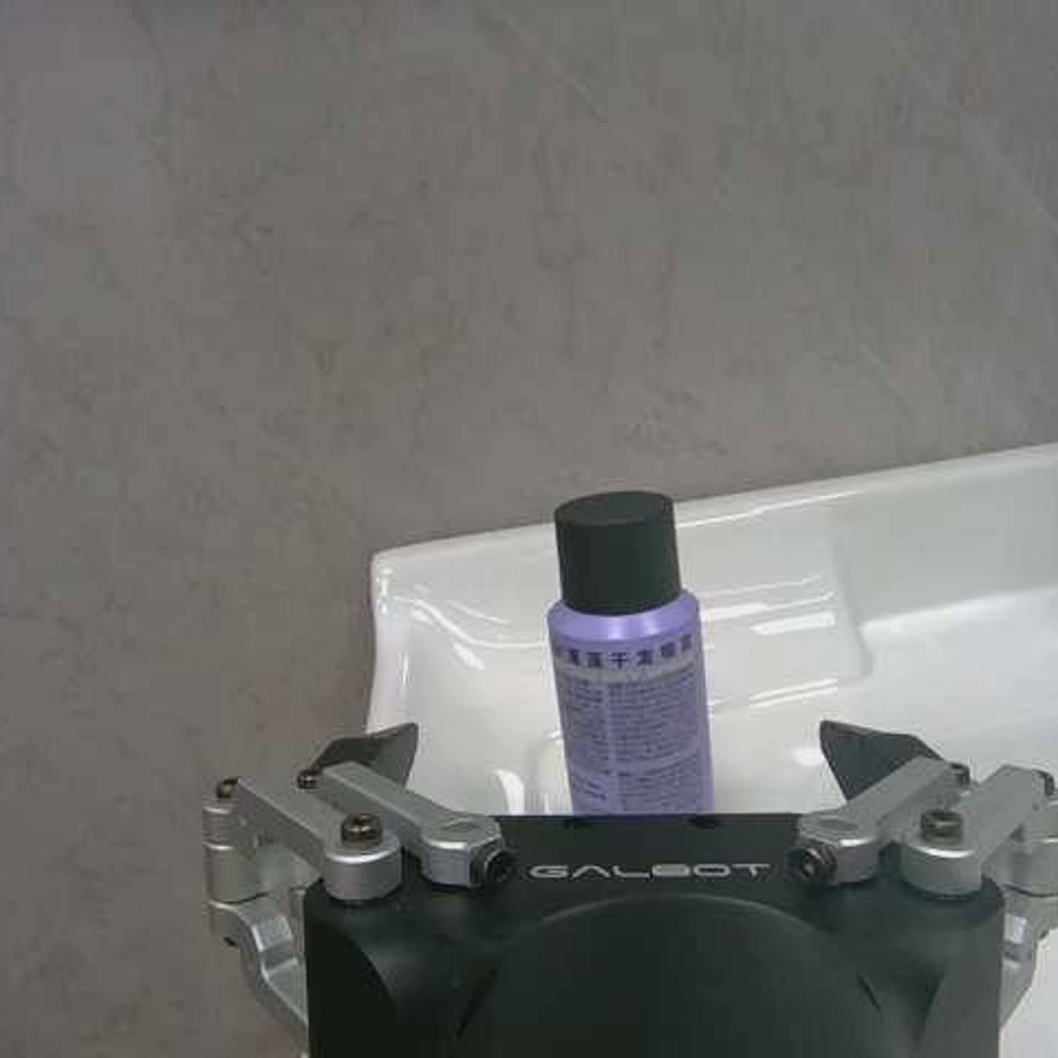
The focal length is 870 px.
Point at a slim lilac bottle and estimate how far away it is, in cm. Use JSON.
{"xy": [624, 627], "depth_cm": 22.4}
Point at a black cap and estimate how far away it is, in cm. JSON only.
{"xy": [620, 567], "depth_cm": 22.3}
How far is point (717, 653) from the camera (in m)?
0.362
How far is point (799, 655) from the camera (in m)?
0.364
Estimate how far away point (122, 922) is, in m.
0.424
